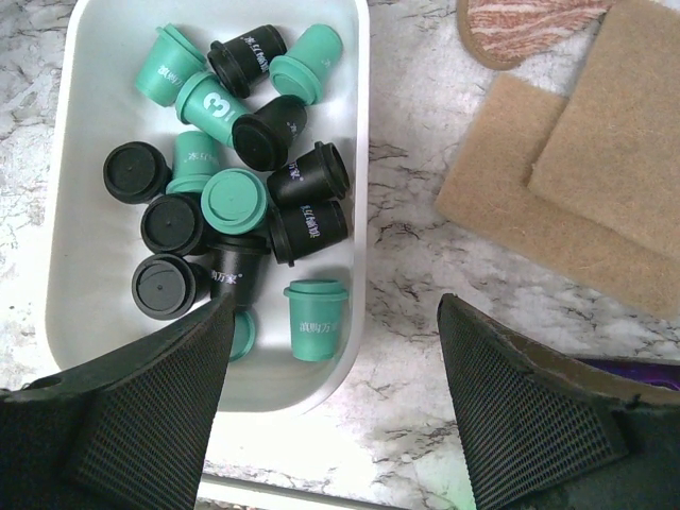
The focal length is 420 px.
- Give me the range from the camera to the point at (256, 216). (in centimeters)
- 22.8 centimeters.
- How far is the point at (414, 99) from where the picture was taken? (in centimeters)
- 27.1 centimeters.
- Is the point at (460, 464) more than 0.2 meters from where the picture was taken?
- Yes.
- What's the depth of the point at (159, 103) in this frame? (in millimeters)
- 266 millimeters.
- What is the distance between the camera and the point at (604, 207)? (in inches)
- 9.1 inches.
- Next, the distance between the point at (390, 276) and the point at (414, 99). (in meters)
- 0.117 meters.
